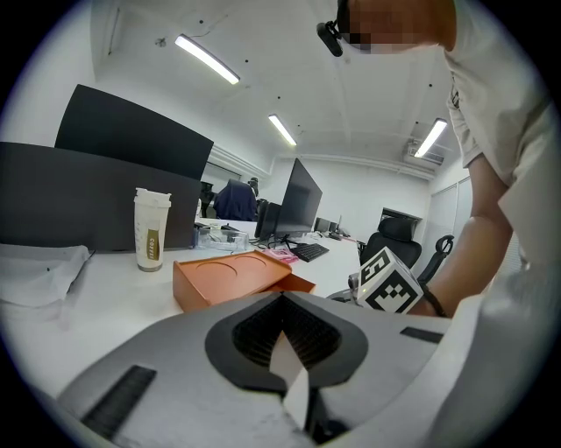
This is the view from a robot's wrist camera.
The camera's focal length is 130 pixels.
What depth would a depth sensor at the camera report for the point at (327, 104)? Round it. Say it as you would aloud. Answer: Two hundred twenty-one centimetres
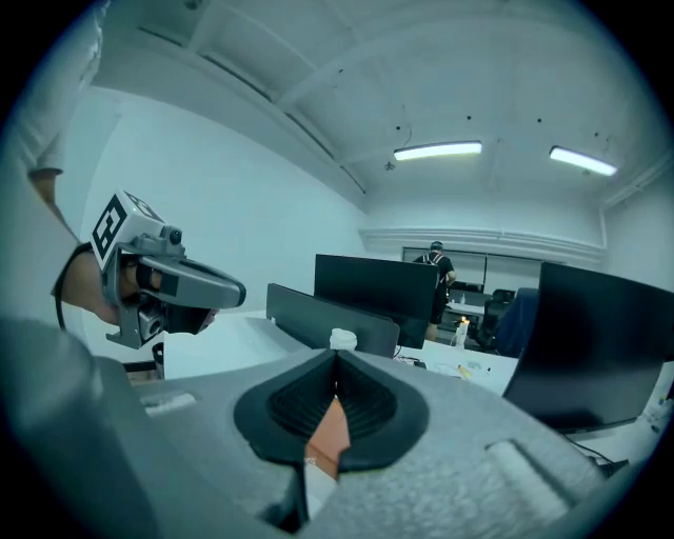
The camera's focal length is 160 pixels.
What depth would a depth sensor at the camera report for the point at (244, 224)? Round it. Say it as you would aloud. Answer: One hundred fifty-four centimetres
